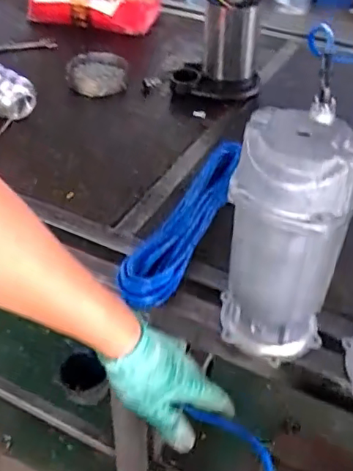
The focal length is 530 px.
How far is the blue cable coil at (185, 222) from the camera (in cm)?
82.1
